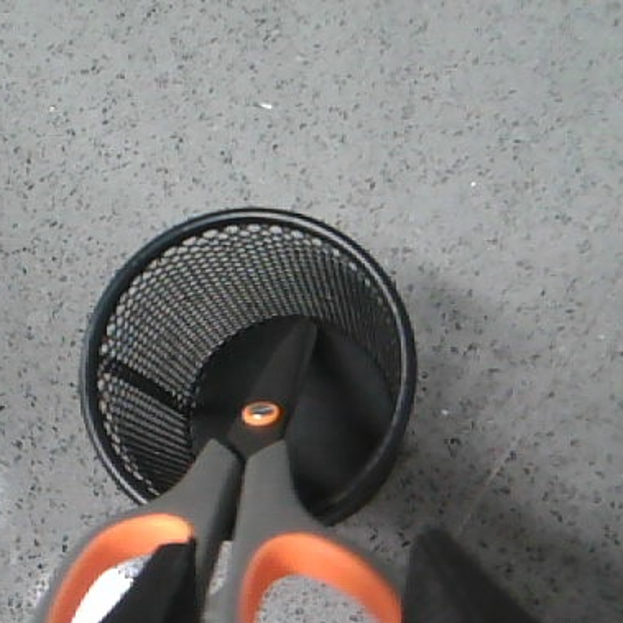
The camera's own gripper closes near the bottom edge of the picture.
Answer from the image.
the scissors near (235, 493) sideways distance from gripper (cm; positive means left): 1.3
forward gripper travel left to the scissors near (235, 493) (cm): 3.4
